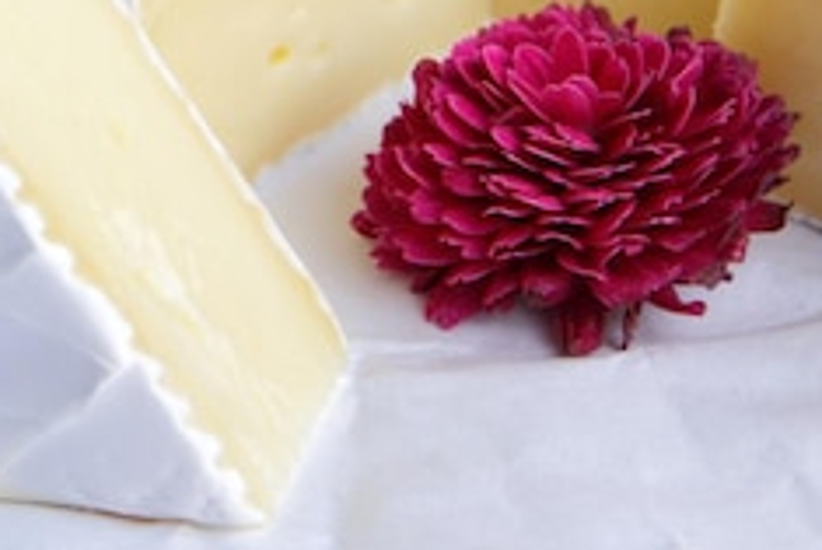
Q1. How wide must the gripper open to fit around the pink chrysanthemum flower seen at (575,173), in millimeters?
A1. 34 millimeters.

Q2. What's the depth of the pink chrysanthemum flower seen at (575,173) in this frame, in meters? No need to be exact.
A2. 0.34 meters.

